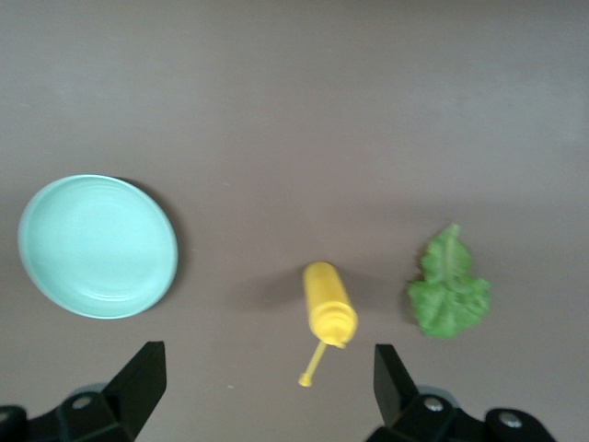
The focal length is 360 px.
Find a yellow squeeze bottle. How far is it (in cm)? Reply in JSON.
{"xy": [332, 315], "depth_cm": 36.6}
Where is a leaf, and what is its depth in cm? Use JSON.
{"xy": [451, 301], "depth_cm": 51.3}
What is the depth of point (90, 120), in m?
0.450
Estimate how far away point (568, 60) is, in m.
0.451
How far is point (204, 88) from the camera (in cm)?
44.6
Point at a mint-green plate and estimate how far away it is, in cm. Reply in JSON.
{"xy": [98, 248], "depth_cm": 48.4}
